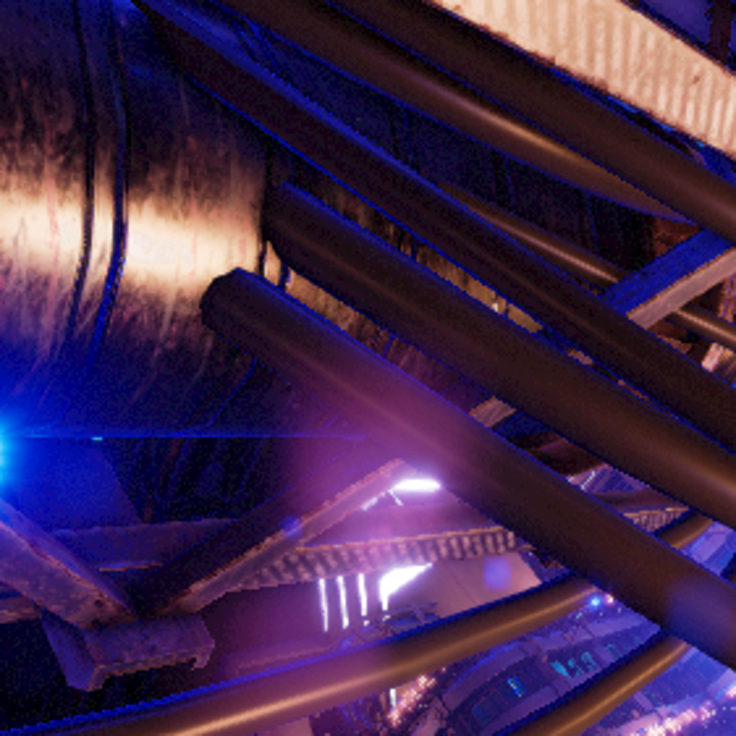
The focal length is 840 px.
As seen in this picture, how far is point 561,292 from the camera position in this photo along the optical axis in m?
1.94

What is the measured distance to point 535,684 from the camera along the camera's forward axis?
3644cm

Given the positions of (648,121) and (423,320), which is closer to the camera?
(423,320)

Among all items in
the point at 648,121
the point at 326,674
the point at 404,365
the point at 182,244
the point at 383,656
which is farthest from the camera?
the point at 648,121

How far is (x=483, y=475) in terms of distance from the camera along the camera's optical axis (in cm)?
214

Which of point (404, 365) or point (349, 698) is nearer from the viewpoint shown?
point (349, 698)

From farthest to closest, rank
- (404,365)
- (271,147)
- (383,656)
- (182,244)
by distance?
(404,365) → (271,147) → (182,244) → (383,656)

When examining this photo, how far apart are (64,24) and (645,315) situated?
1.87m

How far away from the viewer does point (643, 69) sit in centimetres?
246

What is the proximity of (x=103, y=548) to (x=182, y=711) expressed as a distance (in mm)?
1095

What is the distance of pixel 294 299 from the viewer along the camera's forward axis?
7.70 ft

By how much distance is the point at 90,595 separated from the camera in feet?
7.29

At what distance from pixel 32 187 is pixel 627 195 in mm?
1866

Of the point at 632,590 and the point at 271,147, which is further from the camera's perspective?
the point at 271,147

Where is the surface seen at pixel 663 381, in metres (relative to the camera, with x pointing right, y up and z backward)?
(0.66, -0.04, -1.88)

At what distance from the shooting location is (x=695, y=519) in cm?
359

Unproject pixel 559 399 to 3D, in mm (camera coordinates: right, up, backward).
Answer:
(515, -101, -2269)

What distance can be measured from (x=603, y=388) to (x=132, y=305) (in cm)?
125

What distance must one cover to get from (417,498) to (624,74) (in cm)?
4404

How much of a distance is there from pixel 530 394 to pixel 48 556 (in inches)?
51.9

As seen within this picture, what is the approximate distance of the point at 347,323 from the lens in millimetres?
2655

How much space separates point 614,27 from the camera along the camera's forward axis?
231 centimetres

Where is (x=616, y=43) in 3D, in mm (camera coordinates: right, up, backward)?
(637, 788, -2349)
